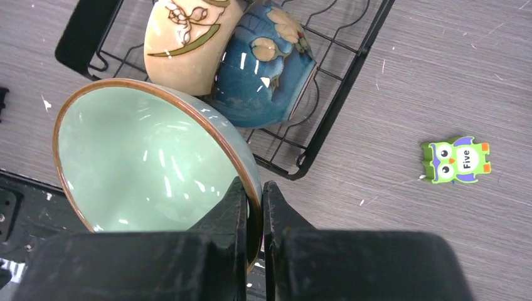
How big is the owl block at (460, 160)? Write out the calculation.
Real span ≈ 6.8 cm
Opposite edges: (424, 165), (485, 157)
Span in pixels = √((485 - 424)² + (165 - 157)²) = 62 px
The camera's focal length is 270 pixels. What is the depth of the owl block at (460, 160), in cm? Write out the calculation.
Distance = focal length · real span / span in pixels = 270 · 6.8 / 62 = 29.6 cm
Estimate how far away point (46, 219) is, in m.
0.35
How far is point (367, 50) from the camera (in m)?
0.27
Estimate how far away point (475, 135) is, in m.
0.33
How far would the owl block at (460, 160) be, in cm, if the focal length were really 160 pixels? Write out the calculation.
Distance = focal length · real span / span in pixels = 160 · 6.8 / 62 = 17.5 cm
